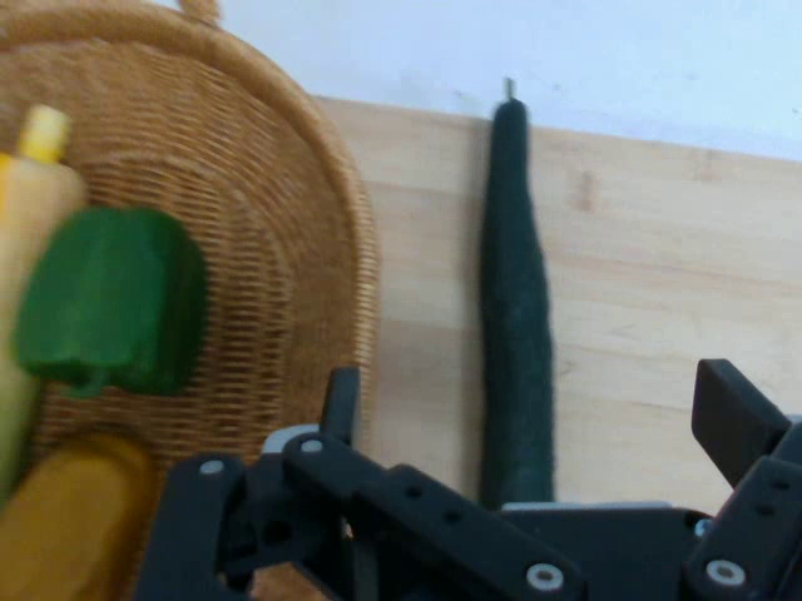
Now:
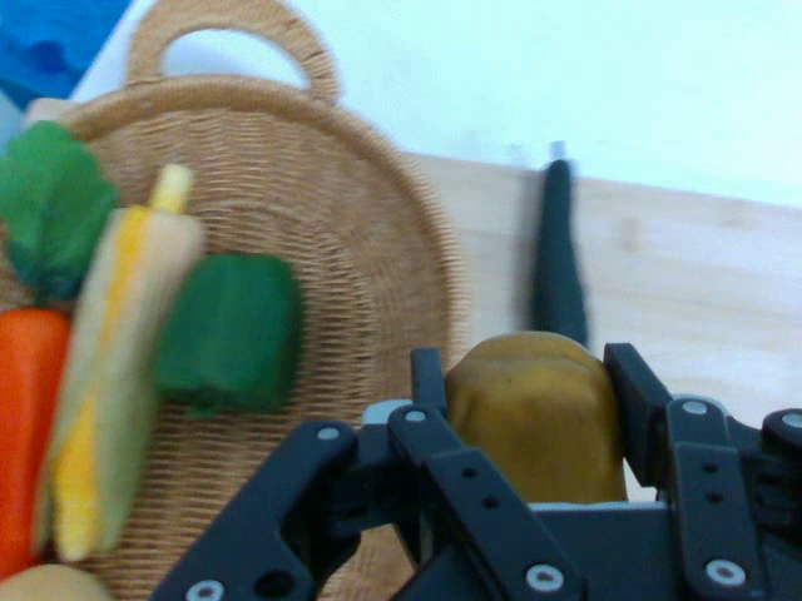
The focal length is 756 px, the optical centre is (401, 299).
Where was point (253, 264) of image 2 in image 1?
[131, 220]
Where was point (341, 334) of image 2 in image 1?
[251, 305]
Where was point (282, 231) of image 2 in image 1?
[182, 186]
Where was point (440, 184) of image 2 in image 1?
[370, 134]
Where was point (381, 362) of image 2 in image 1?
[297, 337]
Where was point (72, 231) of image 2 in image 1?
out of view
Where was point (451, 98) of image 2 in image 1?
[387, 37]
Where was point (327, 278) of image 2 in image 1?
[235, 241]
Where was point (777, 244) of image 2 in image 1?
[760, 201]
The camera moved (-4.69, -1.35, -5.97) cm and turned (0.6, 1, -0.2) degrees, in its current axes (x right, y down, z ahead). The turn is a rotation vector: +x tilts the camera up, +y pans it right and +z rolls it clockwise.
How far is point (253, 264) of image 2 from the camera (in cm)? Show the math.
In image 1: (131, 220)
Lens distortion: small
Without the rotation = (131, 220) rotated by (-0.6, -1, 0.2) degrees = (117, 227)
Disparity in x = 117 - 253 = -136 px
Pixels from centre = 117 - 401 = -284 px
Depth = (focal length * move right - pixels from centre * move ahead) / disparity = (756 * (-4.69) - (-284) * (-5.97)) / (-136) = (-3545.64 - 1695.48) / (-136) = -5241.12 / (-136) = 38.5 cm
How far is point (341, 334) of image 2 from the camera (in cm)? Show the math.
In image 1: (251, 305)
Lens distortion: small
Without the rotation = (251, 305) rotated by (-0.6, -1, 0.2) degrees = (237, 312)
Disparity in x = 237 - 341 = -104 px
Pixels from centre = 237 - 401 = -164 px
Depth = (focal length * move right - pixels from centre * move ahead) / disparity = (756 * (-4.69) - (-164) * (-5.97)) / (-104) = (-3545.64 - 979.08) / (-104) = -4524.72 / (-104) = 43.5 cm
